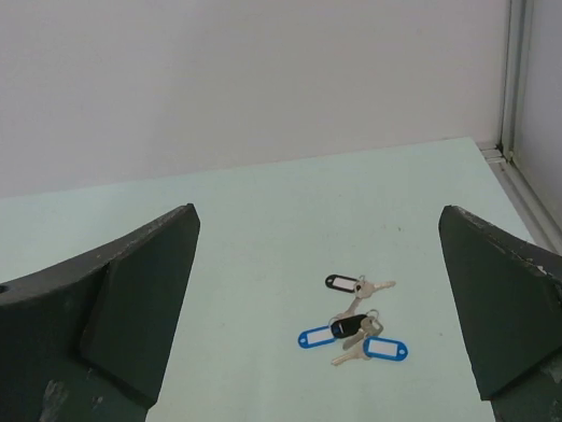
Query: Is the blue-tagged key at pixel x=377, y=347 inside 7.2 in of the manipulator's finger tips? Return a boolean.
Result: false
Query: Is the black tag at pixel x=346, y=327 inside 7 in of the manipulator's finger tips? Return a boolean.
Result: false
